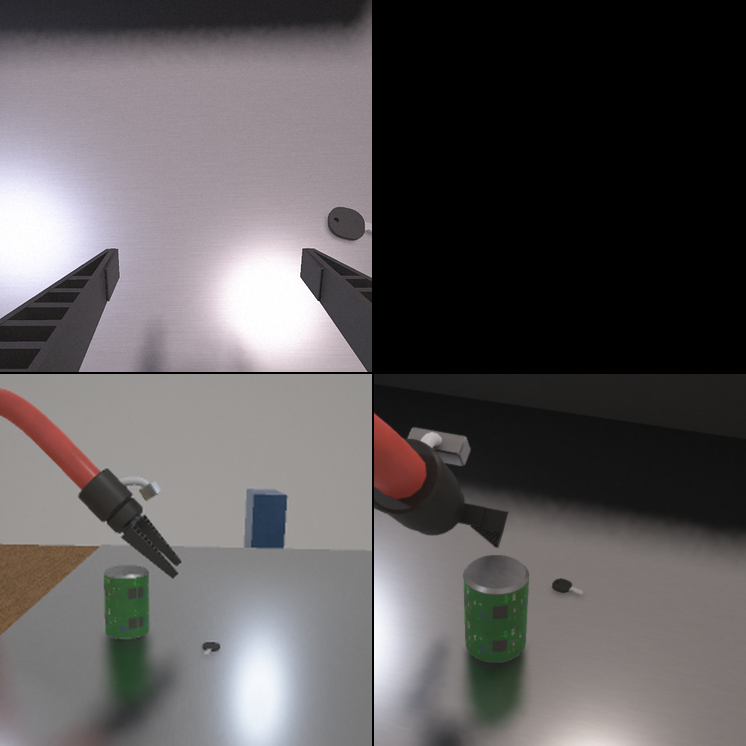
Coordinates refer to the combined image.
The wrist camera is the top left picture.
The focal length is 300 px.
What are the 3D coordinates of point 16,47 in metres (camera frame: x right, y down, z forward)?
(-0.213, -0.175, 0.378)

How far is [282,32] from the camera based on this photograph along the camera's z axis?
391mm

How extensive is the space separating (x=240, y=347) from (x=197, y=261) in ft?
0.209

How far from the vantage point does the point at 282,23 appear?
40.2 centimetres

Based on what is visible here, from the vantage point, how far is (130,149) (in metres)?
0.287

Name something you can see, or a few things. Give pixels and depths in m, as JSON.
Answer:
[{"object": "key", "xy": [347, 224], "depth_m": 0.238}]

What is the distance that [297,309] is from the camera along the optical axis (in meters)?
0.208

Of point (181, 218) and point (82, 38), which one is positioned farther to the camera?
point (82, 38)

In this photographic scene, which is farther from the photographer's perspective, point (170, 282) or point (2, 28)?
point (2, 28)

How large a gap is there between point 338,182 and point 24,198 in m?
0.275

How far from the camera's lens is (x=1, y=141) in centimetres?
29.4

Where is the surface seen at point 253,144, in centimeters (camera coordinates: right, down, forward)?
(6.6, -4.0, 28.9)

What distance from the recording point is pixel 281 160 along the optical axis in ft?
0.912

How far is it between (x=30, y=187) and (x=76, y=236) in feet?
0.224

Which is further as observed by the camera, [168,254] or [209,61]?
[209,61]

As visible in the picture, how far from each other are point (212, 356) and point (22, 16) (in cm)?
48.0

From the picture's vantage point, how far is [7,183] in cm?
26.7

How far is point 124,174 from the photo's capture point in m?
0.271
